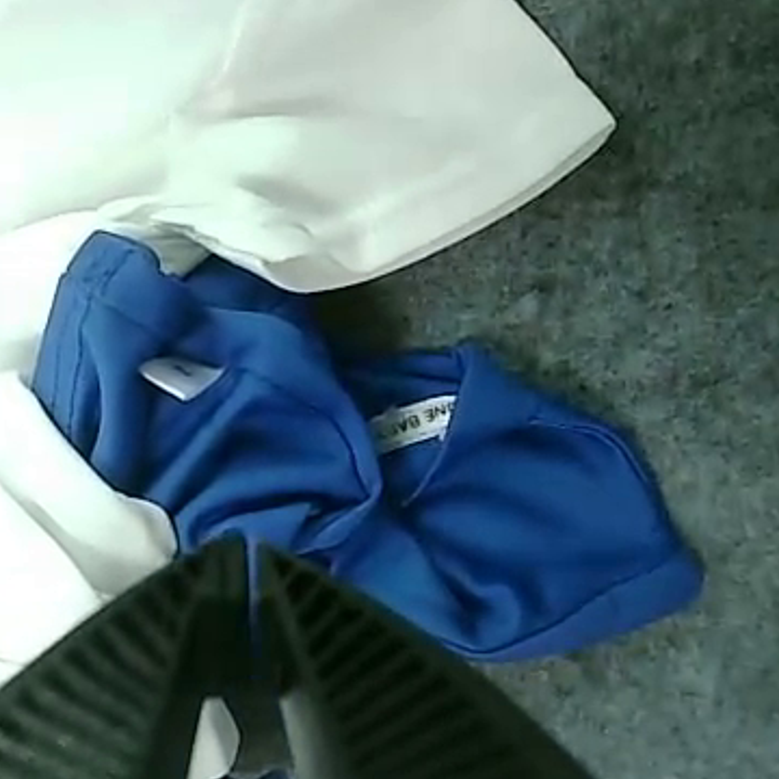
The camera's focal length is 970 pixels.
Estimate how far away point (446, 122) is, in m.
0.241
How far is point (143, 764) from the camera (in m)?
0.089
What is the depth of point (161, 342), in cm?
21.9
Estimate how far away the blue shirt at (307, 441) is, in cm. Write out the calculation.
Physical size ~ 17.0 cm
Edges: (43, 343), (701, 587)
Apparent size = sqrt((701 - 43)**2 + (587 - 343)**2) = 702 px
Distance from the camera = focal length * physical size / apparent size = 970 * 17.0 / 702 = 23.5 cm
